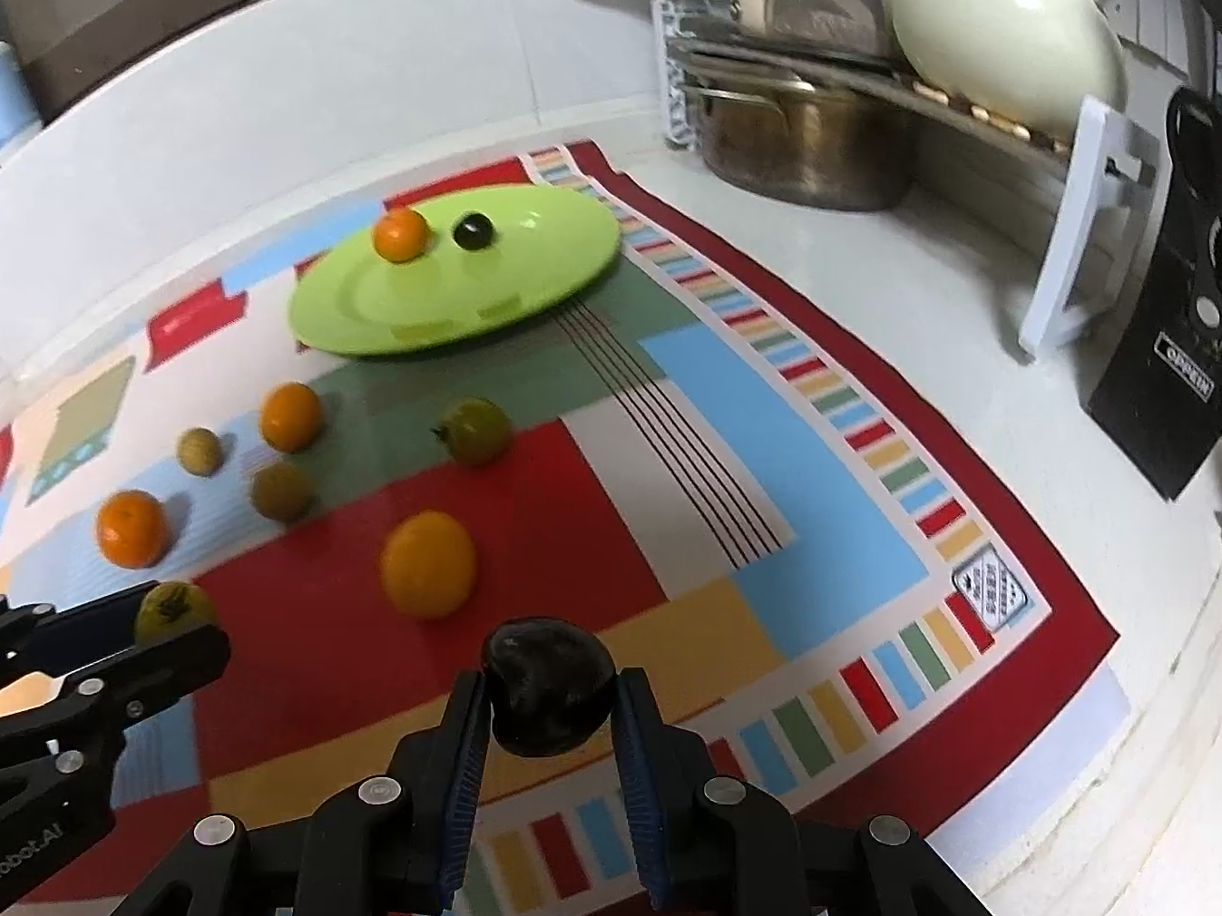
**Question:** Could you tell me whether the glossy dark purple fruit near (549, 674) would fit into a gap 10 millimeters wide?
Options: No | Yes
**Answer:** No

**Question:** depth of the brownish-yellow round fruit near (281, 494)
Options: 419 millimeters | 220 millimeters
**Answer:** 220 millimeters

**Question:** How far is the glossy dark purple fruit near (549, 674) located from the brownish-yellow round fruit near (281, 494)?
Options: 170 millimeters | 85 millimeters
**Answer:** 170 millimeters

